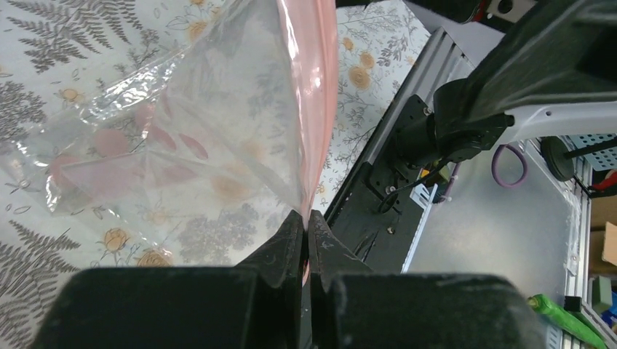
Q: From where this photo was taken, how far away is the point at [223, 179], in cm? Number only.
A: 32.8
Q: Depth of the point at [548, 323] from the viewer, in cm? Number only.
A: 54.7
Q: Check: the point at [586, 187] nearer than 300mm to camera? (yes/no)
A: no
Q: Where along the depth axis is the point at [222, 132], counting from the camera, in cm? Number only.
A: 34.2
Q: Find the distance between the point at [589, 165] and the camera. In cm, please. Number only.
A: 79.2
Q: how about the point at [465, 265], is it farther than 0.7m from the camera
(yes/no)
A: no
